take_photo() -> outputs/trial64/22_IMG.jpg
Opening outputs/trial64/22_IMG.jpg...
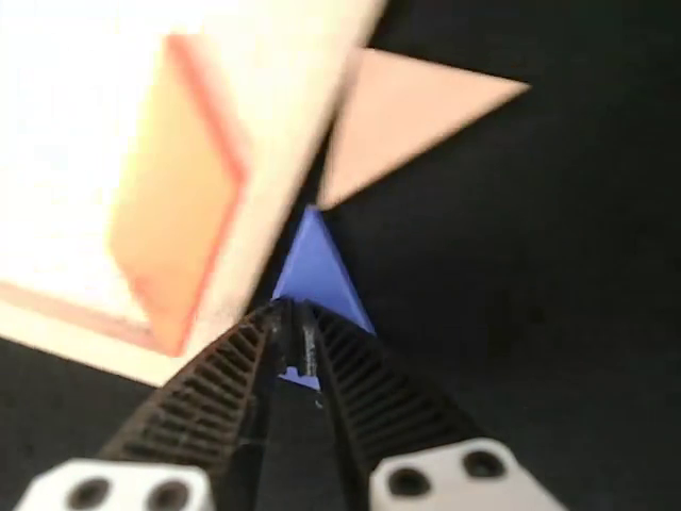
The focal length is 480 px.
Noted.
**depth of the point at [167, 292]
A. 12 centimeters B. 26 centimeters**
A

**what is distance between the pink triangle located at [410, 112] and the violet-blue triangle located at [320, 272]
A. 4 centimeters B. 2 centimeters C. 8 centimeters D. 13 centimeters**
A

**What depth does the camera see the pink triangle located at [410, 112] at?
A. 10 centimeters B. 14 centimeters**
A

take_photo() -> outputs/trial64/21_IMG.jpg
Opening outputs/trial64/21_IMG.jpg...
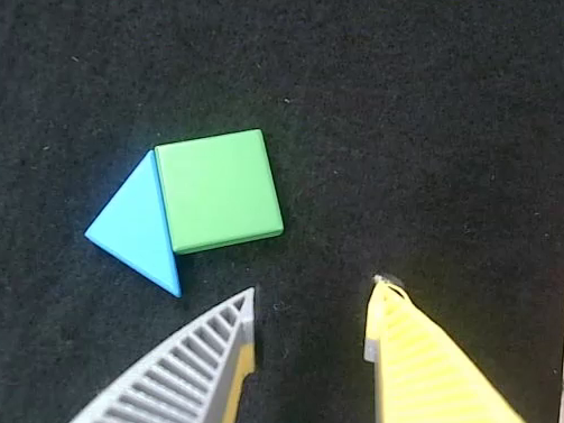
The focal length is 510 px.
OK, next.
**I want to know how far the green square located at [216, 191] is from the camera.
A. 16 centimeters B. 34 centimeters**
A

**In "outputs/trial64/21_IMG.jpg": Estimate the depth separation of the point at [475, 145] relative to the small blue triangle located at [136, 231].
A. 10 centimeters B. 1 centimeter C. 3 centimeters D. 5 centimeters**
C

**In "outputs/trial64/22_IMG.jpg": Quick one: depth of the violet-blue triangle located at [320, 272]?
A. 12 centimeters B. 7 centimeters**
A

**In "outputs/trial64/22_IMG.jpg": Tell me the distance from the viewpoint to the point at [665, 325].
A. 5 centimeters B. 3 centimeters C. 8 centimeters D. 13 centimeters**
D

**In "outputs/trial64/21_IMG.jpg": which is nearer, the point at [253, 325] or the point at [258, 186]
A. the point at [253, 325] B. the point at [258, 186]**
A

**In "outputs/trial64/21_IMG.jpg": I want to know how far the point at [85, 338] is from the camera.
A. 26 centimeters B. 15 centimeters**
B

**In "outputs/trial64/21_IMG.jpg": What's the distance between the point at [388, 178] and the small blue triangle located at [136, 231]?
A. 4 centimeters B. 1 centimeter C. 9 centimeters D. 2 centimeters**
C

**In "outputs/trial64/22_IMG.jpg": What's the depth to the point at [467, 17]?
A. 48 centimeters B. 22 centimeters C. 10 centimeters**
C

